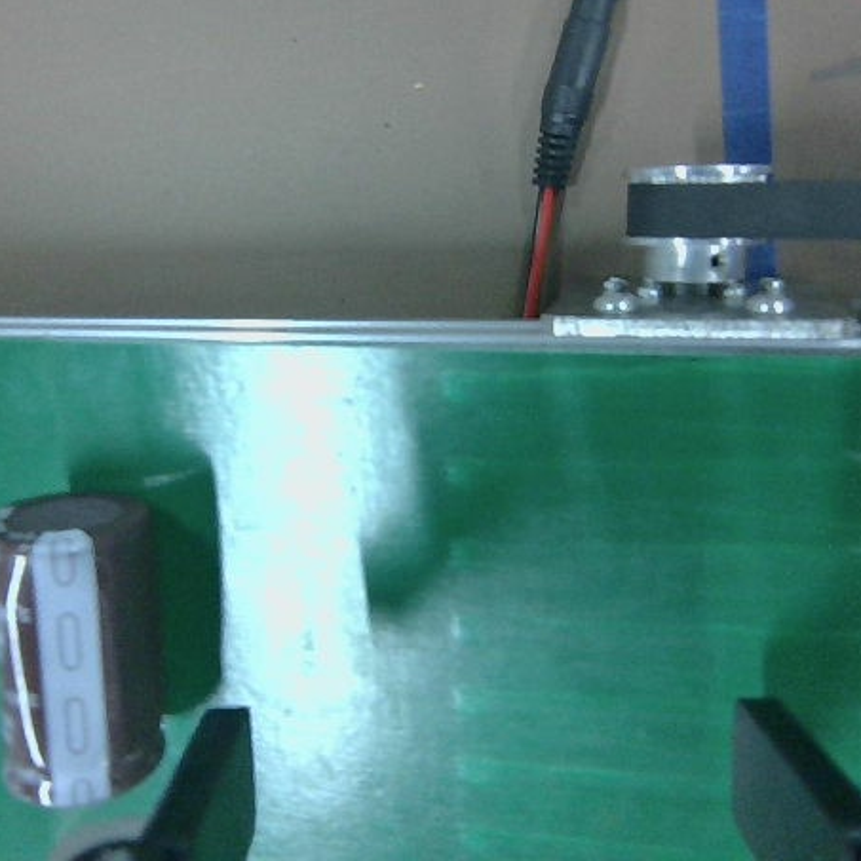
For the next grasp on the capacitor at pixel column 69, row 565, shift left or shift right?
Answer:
left
